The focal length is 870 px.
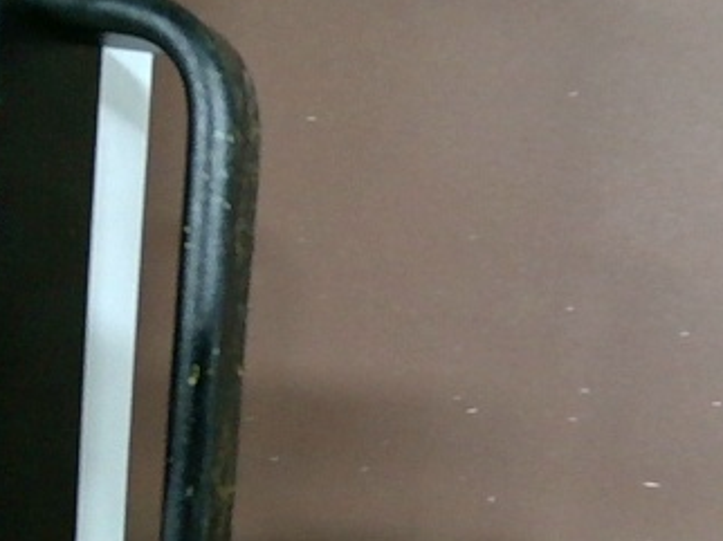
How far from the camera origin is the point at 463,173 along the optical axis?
0.909 feet

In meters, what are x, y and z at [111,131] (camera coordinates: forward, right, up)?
(0.184, -0.048, 0.027)

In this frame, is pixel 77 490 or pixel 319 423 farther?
pixel 319 423

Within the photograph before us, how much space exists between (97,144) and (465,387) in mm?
143

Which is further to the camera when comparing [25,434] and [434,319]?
[434,319]

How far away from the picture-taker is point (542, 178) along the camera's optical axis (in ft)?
0.890

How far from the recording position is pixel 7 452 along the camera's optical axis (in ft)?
0.487

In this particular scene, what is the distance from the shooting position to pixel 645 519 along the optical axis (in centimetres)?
26.1

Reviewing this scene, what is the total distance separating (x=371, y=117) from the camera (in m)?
0.284

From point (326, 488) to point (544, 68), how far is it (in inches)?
5.96

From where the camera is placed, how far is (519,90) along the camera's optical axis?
0.896ft

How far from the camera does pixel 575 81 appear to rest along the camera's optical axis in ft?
0.884

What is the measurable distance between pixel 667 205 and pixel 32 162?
183 mm

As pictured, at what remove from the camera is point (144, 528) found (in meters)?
0.291

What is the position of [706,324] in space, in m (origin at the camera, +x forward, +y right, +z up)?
(0.258, 0.107, -0.016)

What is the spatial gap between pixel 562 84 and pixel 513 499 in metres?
0.132

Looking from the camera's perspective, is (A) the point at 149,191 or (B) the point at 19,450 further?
(A) the point at 149,191
